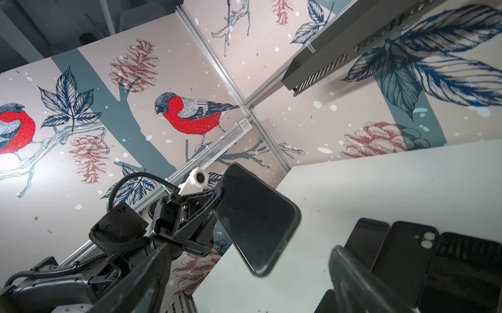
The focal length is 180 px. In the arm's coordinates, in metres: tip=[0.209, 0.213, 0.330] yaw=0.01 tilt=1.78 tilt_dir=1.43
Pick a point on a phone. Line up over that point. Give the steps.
Phone: pixel (258, 219)
Where the gripper would land: below the picture
Error right in the picture ≈ -0.011 m
Error up in the picture ≈ 0.089 m
Picture right, in the arm's axes = (cos(yaw), sin(yaw)) = (cos(0.01), sin(0.01)) = (1.000, 0.010)
Picture up, in the arm's axes = (-sin(yaw), cos(yaw)) = (-0.010, 1.000)
Move = error right × picture right + error up × picture up = -0.011 × (1.000, 0.010) + 0.089 × (-0.010, 1.000) = (-0.012, 0.089) m
New position = tip + move = (0.209, 0.213) + (-0.012, 0.089) = (0.197, 0.302) m
Distance to move = √((-0.012)² + 0.089²) = 0.090 m
Lined up already (within 0.02 m)? 0.090 ≥ 0.02, so no
